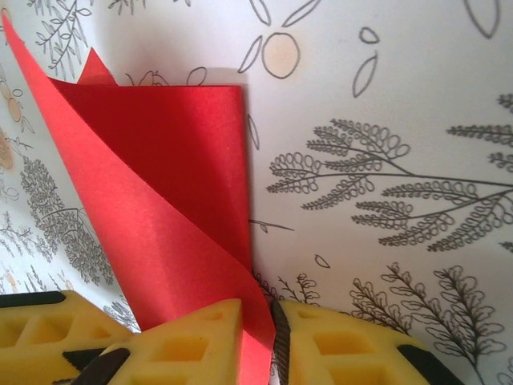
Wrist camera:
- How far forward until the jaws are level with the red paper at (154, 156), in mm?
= 11
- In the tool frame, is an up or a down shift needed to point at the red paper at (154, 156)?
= up
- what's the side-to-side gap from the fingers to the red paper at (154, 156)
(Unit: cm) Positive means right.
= -2.9
